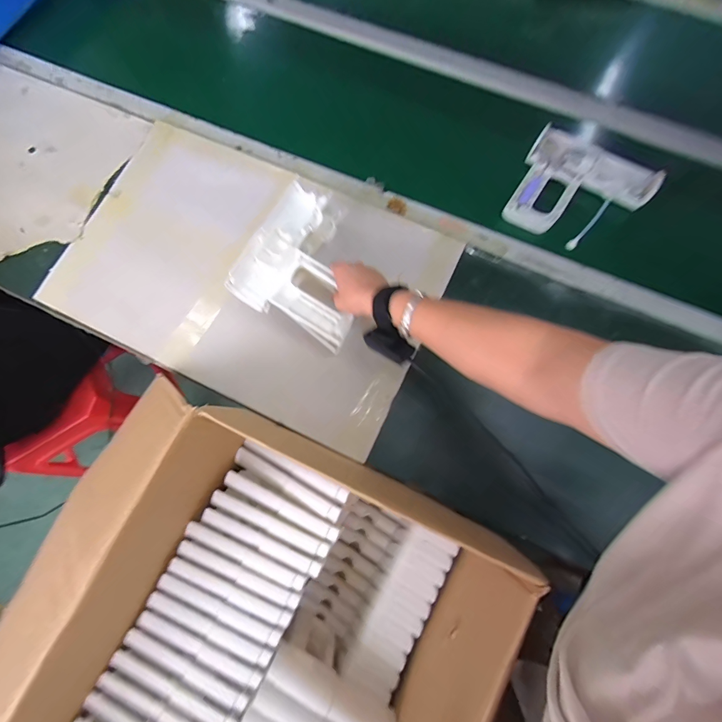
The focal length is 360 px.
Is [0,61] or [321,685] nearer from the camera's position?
[321,685]

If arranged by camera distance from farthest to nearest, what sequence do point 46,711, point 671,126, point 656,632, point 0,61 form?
point 0,61 → point 671,126 → point 46,711 → point 656,632

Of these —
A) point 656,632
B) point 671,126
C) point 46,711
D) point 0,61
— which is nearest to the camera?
point 656,632

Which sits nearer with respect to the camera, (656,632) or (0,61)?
(656,632)

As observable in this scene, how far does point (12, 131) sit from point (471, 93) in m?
0.915

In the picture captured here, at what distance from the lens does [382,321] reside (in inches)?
18.07

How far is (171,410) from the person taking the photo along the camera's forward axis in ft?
1.494

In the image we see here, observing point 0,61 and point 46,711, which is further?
point 0,61

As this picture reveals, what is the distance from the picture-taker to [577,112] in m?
0.693

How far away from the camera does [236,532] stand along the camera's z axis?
0.575 m

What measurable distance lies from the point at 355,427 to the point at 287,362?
0.150 metres

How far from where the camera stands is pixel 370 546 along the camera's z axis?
2.418 ft

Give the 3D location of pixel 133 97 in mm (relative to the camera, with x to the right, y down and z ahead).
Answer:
(-454, -525, 720)

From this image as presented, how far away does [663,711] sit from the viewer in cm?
17.5

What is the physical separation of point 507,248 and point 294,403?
0.451m

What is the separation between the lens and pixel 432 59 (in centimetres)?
75.3

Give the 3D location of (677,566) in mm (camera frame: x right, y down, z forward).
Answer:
(182, 118, 207)

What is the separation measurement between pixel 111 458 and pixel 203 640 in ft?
1.022

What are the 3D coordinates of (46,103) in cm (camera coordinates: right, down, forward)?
(-62.9, -51.5, 72.2)

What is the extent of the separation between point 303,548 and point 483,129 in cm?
87.0

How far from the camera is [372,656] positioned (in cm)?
59.6

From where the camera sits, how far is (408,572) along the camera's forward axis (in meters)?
0.596

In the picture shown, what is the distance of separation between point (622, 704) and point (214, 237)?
0.753m
